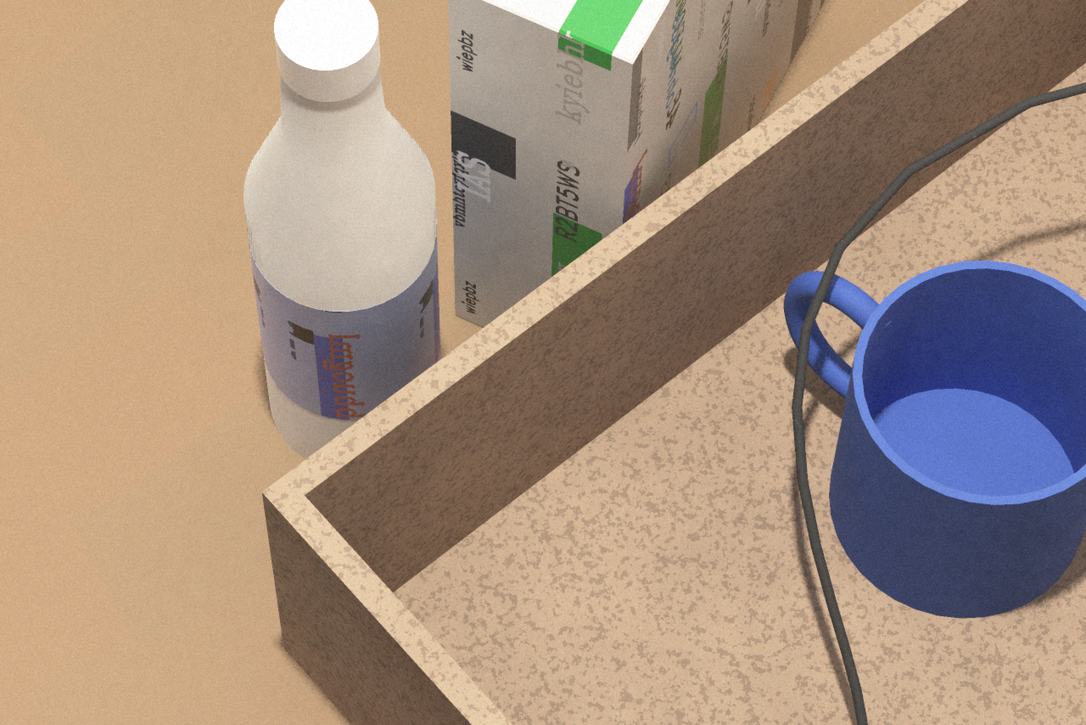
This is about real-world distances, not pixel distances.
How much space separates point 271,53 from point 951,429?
287 mm

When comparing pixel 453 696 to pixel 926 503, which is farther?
pixel 926 503

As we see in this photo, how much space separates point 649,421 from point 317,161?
0.207m

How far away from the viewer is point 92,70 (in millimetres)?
1247

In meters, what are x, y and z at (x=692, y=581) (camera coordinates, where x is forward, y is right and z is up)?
(1.150, 0.051, -0.074)

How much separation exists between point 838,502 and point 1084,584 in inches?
3.50

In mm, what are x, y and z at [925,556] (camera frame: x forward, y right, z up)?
(1110, 125, -63)

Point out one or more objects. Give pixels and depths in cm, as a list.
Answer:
- mug (963, 422): 117.5 cm

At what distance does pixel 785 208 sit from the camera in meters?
1.143

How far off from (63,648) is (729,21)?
30.4 centimetres

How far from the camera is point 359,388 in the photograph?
1.117 metres

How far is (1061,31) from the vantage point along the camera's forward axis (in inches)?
47.53

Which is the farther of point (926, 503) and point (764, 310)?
point (764, 310)

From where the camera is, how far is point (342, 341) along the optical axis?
1.088 meters

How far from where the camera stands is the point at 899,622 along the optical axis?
114.4 centimetres

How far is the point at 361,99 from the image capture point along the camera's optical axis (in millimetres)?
996

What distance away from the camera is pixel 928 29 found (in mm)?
1116

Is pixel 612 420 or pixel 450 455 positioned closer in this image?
pixel 450 455
